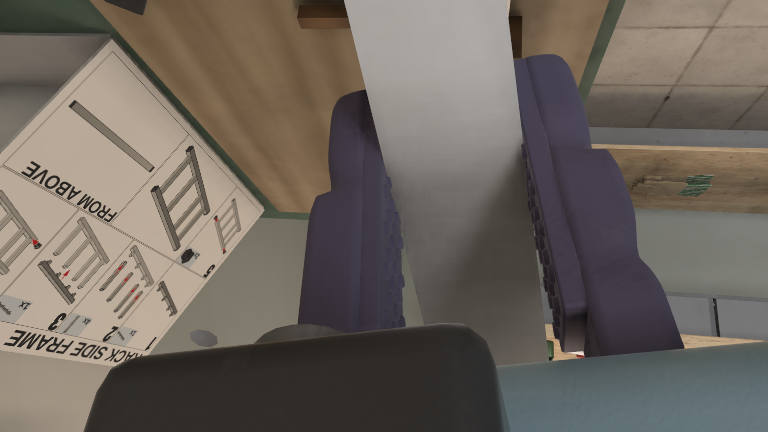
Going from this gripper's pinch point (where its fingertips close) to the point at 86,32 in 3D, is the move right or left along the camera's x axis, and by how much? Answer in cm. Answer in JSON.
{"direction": "left", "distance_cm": 26.2}

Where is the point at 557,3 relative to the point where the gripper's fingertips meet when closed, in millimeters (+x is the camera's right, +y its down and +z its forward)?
(115, -122, 247)

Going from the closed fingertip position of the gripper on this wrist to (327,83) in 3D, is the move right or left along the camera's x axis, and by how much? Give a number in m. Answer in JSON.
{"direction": "left", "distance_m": 0.053}

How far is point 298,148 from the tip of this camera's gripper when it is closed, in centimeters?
51.2

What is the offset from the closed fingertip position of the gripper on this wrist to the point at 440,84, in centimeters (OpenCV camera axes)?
(0.7, 0.0, -2.6)

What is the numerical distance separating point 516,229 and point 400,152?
27mm

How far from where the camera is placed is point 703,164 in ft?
6.083

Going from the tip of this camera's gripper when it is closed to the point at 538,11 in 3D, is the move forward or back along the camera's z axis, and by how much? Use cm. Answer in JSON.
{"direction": "forward", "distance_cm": 25.6}

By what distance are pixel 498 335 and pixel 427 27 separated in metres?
0.065

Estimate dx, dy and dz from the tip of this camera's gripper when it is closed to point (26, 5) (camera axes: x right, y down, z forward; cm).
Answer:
(-29.6, -15.1, 32.4)

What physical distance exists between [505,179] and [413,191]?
1.7cm

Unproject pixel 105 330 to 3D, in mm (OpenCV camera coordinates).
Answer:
(-352, 145, 677)

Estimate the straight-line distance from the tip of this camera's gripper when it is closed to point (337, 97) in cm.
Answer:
40.0

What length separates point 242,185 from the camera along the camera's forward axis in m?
0.762

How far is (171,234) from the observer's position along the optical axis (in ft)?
2.245

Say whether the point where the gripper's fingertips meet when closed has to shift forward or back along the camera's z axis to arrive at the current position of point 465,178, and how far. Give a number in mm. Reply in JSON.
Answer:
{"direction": "back", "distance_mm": 18}

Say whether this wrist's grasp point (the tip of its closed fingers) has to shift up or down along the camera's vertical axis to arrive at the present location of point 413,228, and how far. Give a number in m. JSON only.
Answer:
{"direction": "down", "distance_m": 0.025}

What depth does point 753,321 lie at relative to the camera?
5.134ft

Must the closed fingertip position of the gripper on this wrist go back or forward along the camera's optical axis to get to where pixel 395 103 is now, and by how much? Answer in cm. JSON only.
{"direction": "back", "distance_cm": 2.4}

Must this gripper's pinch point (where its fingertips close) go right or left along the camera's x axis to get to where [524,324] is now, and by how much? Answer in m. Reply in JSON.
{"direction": "right", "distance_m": 0.027}
